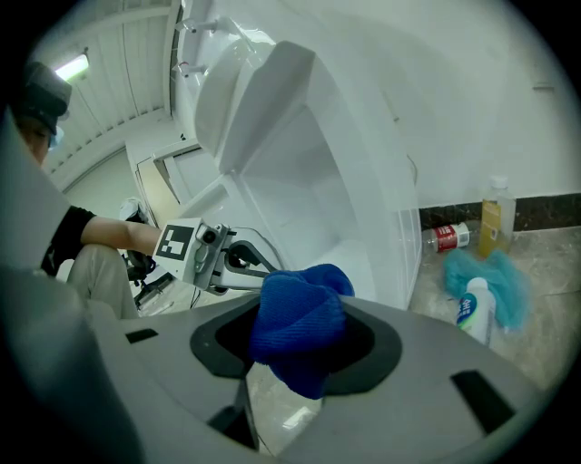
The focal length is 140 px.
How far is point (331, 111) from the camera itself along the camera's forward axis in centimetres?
10.0

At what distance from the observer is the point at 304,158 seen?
309 millimetres

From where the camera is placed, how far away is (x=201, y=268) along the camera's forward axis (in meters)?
0.167

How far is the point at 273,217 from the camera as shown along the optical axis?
34.0cm

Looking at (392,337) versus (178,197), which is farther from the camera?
(178,197)

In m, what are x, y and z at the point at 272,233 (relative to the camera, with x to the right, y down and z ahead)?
(-0.048, 0.010, 0.344)

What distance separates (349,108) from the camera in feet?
0.299

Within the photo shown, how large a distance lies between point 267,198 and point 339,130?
0.246 meters

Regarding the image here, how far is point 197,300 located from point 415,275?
95.1 centimetres

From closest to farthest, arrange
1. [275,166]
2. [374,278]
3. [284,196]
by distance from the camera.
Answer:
[374,278]
[275,166]
[284,196]

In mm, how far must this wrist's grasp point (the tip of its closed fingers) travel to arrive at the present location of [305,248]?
271

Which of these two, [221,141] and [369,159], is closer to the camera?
[369,159]

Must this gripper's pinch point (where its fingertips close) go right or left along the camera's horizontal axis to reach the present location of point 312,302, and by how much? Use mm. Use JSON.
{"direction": "right", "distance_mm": 20}

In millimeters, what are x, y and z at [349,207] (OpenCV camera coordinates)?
(145, -55, 329)

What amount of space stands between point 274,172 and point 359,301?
311 millimetres

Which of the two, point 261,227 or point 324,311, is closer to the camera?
point 324,311

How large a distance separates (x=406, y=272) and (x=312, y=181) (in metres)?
0.288

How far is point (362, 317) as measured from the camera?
0.212ft

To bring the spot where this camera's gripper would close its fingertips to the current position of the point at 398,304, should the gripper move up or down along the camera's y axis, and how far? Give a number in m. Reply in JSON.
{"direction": "down", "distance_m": 0.059}

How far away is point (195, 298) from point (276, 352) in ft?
2.921

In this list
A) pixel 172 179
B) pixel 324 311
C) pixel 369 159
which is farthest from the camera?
pixel 172 179

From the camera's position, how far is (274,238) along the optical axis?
1.138 ft

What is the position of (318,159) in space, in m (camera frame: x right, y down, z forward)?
(0.063, -0.166, 0.302)

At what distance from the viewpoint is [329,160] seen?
0.288m

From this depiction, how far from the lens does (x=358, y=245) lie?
349mm

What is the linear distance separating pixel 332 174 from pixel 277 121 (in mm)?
196

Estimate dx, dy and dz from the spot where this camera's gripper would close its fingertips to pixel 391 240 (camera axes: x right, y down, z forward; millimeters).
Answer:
(115, -41, 23)
